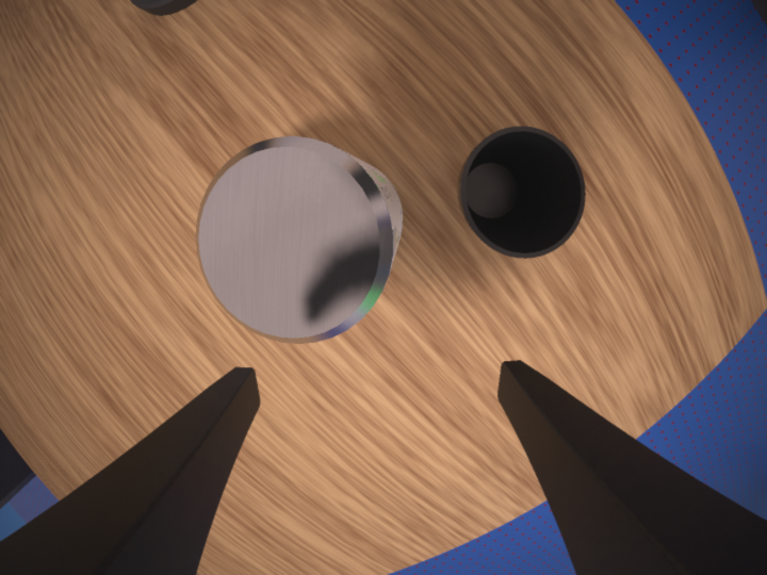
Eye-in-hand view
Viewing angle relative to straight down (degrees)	16
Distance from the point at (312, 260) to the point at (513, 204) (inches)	5.6
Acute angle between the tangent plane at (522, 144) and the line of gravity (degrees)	6
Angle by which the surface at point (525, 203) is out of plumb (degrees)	11
